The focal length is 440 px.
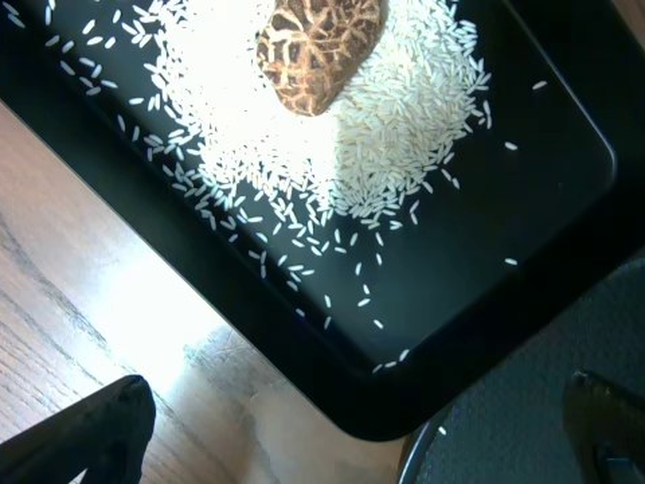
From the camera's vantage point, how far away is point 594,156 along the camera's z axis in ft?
0.647

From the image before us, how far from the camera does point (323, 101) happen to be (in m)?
0.179

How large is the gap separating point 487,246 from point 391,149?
0.219 ft

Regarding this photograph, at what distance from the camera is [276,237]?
0.209 metres

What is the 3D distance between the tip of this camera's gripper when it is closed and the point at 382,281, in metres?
0.121

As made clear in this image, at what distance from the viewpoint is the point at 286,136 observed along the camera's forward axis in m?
0.198

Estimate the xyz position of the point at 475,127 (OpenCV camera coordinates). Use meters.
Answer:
(0.070, -0.053, 0.195)

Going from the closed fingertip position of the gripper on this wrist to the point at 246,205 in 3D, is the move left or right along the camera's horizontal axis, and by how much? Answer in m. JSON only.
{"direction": "left", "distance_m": 0.042}

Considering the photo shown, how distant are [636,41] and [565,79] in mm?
37

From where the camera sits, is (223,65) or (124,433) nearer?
(124,433)

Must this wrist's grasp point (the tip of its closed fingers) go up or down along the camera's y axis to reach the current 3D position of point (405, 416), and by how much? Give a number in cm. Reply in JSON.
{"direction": "down", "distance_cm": 4.5}

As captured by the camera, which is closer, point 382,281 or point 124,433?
point 124,433

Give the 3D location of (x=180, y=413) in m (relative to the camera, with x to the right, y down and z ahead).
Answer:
(-0.074, 0.090, 0.236)

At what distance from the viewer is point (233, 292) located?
19.7 cm

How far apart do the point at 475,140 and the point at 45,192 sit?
7.88 inches

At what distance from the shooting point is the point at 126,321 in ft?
0.738

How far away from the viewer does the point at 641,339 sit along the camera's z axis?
0.215 m

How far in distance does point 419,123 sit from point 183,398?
7.20 inches

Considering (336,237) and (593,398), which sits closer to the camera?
(593,398)

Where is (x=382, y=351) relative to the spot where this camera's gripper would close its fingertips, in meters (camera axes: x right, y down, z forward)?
(0.024, 0.022, 0.126)

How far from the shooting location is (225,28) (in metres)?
0.190

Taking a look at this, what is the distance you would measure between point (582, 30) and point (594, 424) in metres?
0.157

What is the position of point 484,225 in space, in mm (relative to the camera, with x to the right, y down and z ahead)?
(78, -8, 205)

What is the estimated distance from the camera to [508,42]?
0.613 feet

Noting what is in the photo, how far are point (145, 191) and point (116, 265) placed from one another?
45 millimetres
